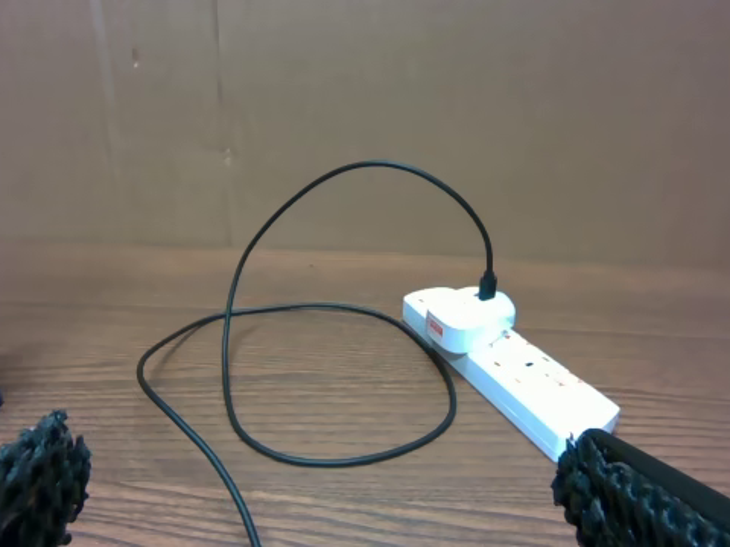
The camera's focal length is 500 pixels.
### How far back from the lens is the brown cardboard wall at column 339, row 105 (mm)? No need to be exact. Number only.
567

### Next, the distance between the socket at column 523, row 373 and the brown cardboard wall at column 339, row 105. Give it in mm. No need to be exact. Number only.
359

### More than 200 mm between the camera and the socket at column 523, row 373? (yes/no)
yes

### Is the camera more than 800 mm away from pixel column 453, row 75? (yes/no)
no

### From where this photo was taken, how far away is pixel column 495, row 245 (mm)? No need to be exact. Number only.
636

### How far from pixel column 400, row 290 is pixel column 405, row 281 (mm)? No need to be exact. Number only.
23

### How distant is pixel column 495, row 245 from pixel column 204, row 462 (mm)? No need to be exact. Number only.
446

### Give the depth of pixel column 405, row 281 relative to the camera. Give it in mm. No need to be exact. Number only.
566

